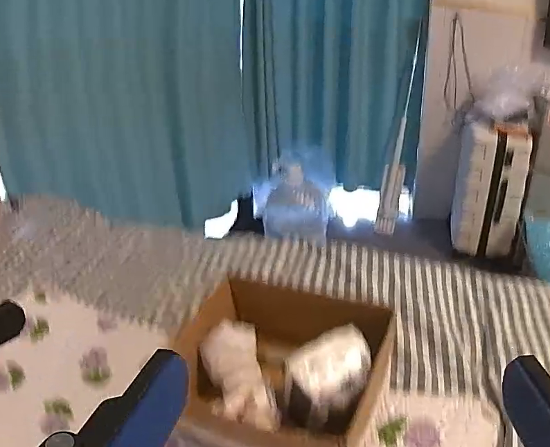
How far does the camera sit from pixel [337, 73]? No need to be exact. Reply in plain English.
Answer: The z-distance from the camera to pixel [337, 73] is 2.1 m.
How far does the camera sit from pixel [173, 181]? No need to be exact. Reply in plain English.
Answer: The z-distance from the camera to pixel [173, 181] is 1.8 m.
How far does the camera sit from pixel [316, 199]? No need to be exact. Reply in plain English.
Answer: The z-distance from the camera to pixel [316, 199] is 1.8 m.
